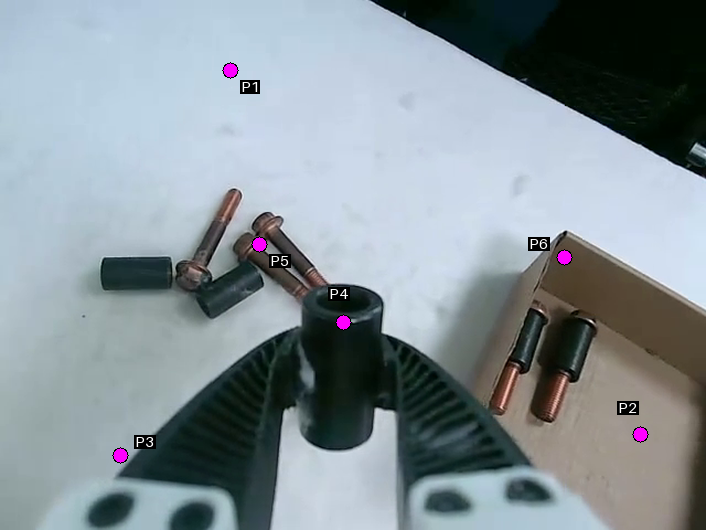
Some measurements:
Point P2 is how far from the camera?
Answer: approximately 31.9 centimetres
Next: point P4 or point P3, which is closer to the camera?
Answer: point P4
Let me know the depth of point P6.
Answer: approximately 31.9 centimetres
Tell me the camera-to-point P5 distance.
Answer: approximately 31.2 centimetres
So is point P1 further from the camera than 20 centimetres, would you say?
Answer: yes
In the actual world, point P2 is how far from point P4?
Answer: approximately 28.8 centimetres
